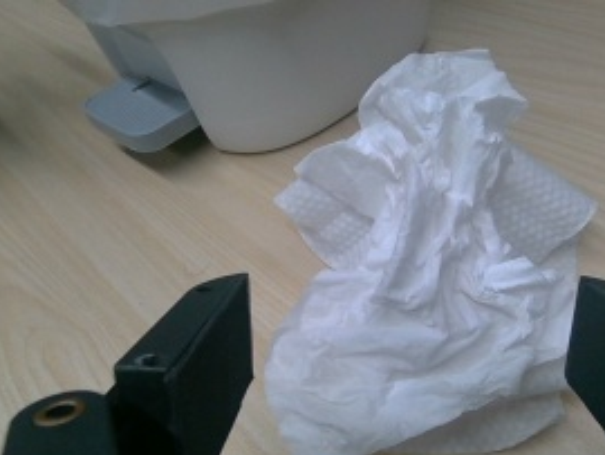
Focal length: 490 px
To slide the tissue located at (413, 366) toward the centre of the photo, which side of it should I push, left or right? -> Right
Suppose the tissue slid a tiny bit right within the picture. Would its on-screen distance from the grey foot pedal grow? -> Yes
Suppose a radar at the camera lens pinged once. Would the echo off the tissue arrive after the echo off the grey foot pedal? -> No
If the grey foot pedal slid sideways at a constant speed, which way, right or left, would get it out of the photo later? -> Right
